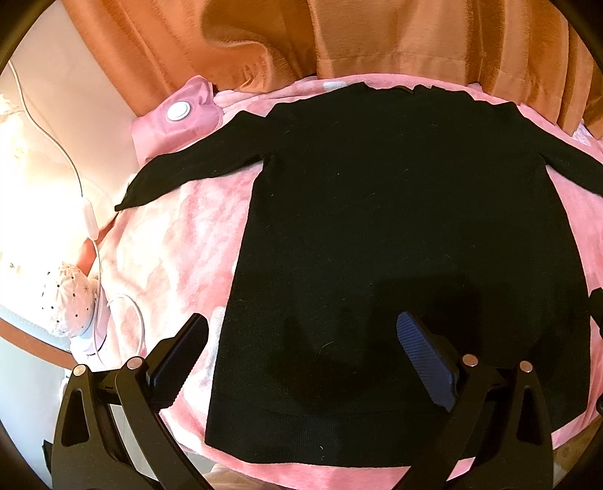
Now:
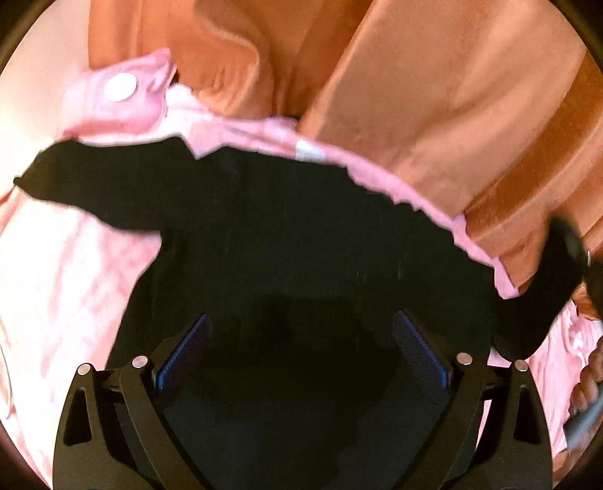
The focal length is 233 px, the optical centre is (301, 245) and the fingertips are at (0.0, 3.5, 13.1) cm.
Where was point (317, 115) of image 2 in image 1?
[324, 61]
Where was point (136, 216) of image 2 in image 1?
[238, 159]
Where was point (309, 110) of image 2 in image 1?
[318, 62]
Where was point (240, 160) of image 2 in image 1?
[291, 107]
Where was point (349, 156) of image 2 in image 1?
[362, 76]
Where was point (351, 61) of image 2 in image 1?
[318, 17]
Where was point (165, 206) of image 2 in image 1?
[256, 146]
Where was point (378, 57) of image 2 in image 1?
[331, 5]
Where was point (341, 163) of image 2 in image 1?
[358, 81]
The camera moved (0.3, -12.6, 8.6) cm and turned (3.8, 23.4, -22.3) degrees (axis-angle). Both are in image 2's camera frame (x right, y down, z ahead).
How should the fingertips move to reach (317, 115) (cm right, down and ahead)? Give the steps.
In image 1: (324, 61)
Lens distortion: too large to triangulate
Depth ≈ 27.4 cm
Right of the camera ≈ 2.2 cm
Down from the camera ≈ -17.2 cm
From the fingertips = (right, down, depth) − fingertips = (2.2, -17.2, 27.4) − (0.0, 3.5, 13.1) = (2.2, -20.7, 14.3) cm
Is that point where the fingertips would close? no
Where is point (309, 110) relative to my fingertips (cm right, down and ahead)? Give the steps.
In image 1: (318, 62)
Lens distortion: too large to triangulate
Depth ≈ 28.2 cm
Right of the camera ≈ 1.2 cm
Down from the camera ≈ -18.6 cm
From the fingertips = (right, down, depth) − fingertips = (1.2, -18.6, 28.2) − (0.0, 3.5, 13.1) = (1.2, -22.1, 15.1) cm
Is that point where the fingertips would close? no
